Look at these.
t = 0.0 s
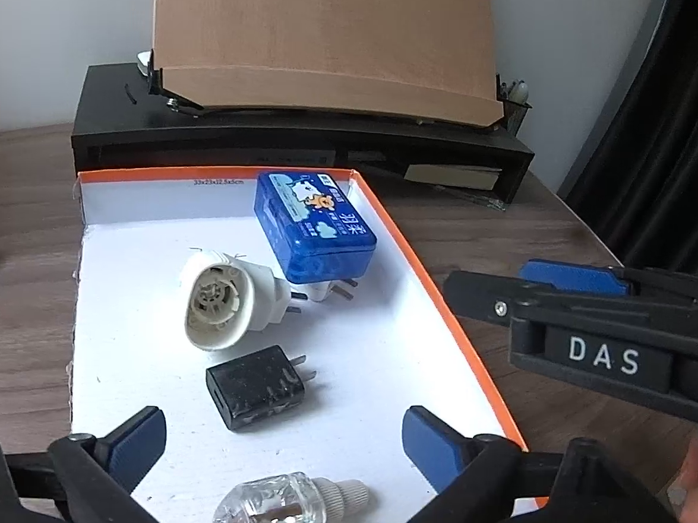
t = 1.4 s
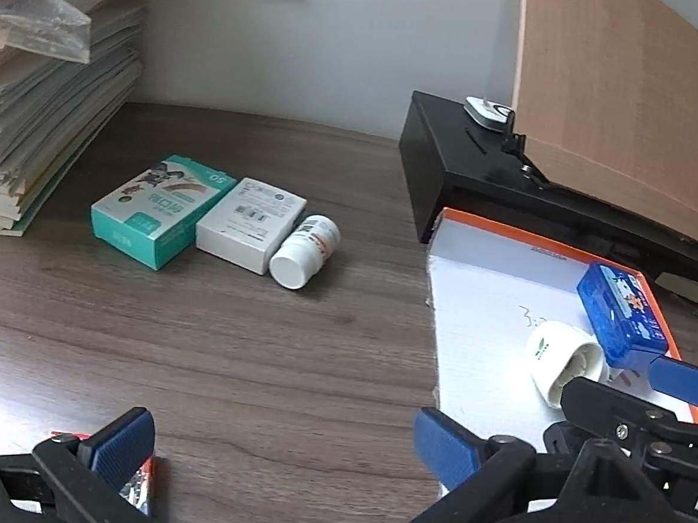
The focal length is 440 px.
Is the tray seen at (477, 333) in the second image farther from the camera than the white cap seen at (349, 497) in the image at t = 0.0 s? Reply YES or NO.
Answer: YES
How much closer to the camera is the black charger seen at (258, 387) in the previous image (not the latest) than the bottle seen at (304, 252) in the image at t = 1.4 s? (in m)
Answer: 0.07 m
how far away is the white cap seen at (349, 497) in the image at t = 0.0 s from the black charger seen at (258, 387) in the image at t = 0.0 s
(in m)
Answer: 0.08 m
